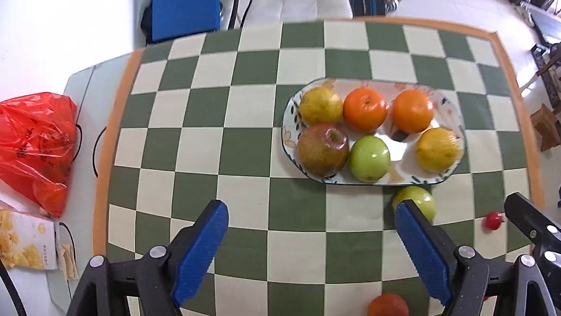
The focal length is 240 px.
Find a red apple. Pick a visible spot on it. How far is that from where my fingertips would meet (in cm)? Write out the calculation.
Where the fingertips would meet: at (310, 197), depth ≈ 13.1 cm
Red apple: at (323, 144), depth ≈ 27.7 cm
Forward = object depth - fingertip depth = 27.7 - 13.1 = 14.6 cm
Right of the fingertips ≈ 1.5 cm
Down from the fingertips ≈ -2.4 cm
Distance = √(forward² + right² + down²) = √(14.6² + 1.5² + (-2.4)²) = 14.9 cm
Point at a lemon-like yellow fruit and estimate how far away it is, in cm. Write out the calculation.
Location: (320, 105)
Edges: (299, 107), (342, 103)
Span in pixels = √((342 - 299)² + (107 - 103)²) = 43 px
Physical span ≈ 5.6 cm
Distance from the camera = focal length · physical span / span in pixels = 240 · 5.6 / 43 = 31.3 cm
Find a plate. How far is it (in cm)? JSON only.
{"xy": [405, 170], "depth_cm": 31.8}
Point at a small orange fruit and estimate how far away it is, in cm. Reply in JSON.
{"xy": [411, 112], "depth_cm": 30.4}
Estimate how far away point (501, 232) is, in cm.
28.6
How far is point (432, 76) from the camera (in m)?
0.384
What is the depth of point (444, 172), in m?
0.305
